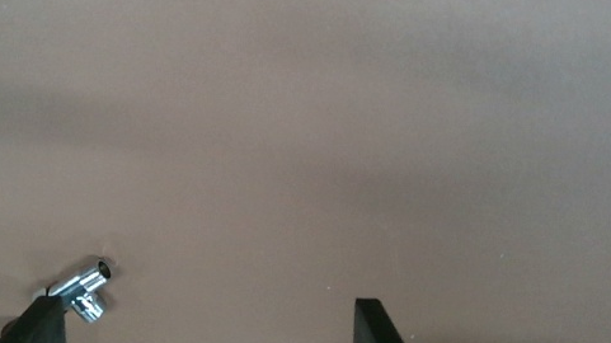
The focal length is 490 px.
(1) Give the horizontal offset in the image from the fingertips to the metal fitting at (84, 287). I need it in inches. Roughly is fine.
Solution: 4 to the left
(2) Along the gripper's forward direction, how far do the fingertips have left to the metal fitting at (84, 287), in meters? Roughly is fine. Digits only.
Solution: 0.19
